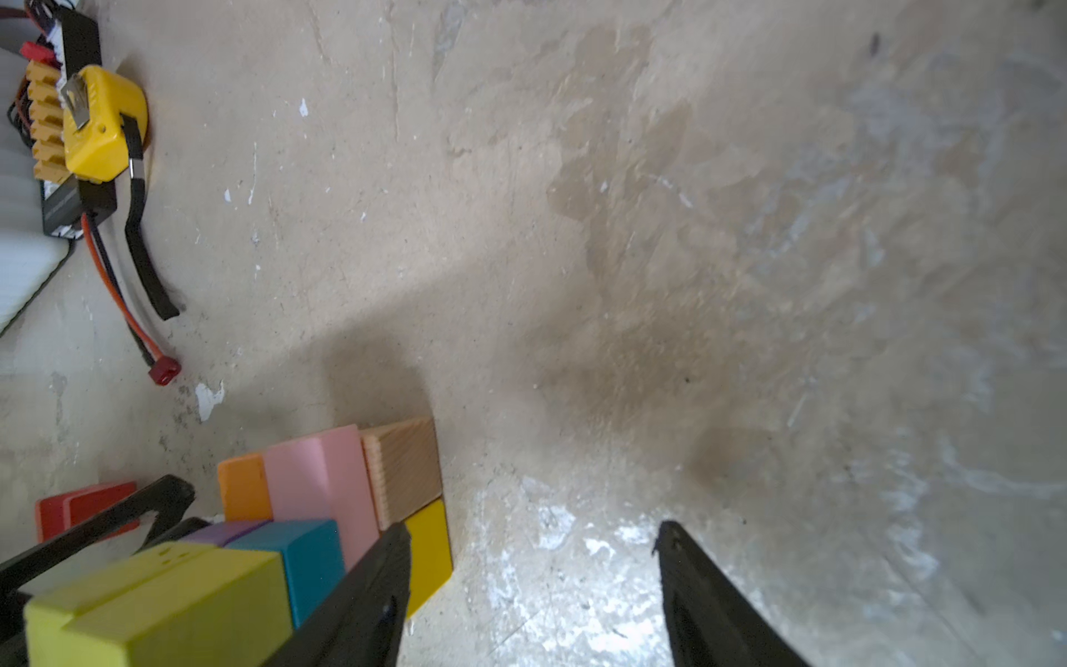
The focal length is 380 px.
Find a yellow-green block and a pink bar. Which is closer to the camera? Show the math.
Yellow-green block: at (205, 615), depth ≈ 7.9 cm
Pink bar: at (317, 466), depth ≈ 11.2 cm
Comparison: 7.9 < 11.2
Closer to the camera: yellow-green block
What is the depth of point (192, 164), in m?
0.23
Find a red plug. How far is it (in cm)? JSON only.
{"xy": [164, 371], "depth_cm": 22.4}
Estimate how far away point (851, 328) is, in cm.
9.6
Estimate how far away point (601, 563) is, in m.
0.12
